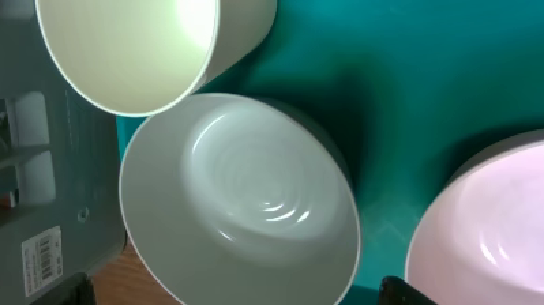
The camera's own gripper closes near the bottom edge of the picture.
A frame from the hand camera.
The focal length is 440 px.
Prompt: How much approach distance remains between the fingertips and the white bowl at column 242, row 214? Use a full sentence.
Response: Looking down the gripper's axis, the fingertips are behind the white bowl at column 242, row 214 by 13.8 centimetres.

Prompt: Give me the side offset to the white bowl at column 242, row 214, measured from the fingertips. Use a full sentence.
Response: The lateral offset of the white bowl at column 242, row 214 from the gripper fingertips is 0.4 centimetres to the right.

